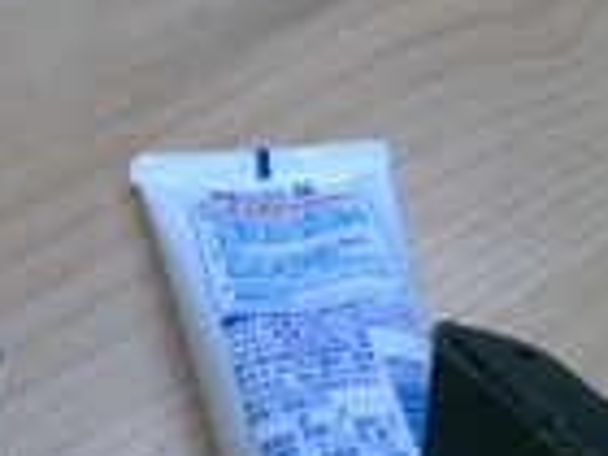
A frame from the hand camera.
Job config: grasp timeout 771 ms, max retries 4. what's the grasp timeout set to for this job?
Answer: 771 ms
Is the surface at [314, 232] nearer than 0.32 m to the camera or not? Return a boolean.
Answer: True
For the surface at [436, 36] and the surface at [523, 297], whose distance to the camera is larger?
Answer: surface at [436, 36]
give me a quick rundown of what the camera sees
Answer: A white squeeze tube with mostly blue printed text lies on a light wood-grain surface, its flat sealed end toward the top of the view. A dark, rounded piece, probably part of the gripper, covers the lower right corner. The image is blurry, so the print on the label can't be read.
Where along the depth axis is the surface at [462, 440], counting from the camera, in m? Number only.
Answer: 0.094
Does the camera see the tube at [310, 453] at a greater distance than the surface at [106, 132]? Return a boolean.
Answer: False
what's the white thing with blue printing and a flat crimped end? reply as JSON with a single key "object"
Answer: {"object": "squeeze tube"}
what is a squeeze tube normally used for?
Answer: It holds a paste, cream or gel that you squeeze out as needed.
